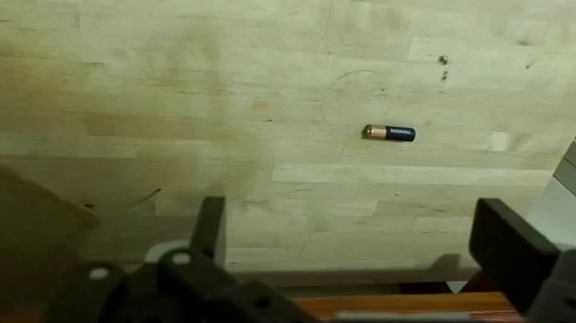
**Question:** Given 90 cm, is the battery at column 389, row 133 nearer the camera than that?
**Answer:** Yes

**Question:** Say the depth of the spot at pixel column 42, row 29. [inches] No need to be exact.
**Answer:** Roughly 14 in

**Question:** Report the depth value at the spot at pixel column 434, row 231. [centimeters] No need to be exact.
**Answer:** Roughly 57 cm

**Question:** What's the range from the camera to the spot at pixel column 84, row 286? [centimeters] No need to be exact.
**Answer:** Roughly 10 cm

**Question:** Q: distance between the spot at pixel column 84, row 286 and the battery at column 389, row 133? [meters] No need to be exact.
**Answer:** Roughly 0.39 m

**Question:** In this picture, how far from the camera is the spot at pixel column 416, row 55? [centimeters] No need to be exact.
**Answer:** Roughly 43 cm

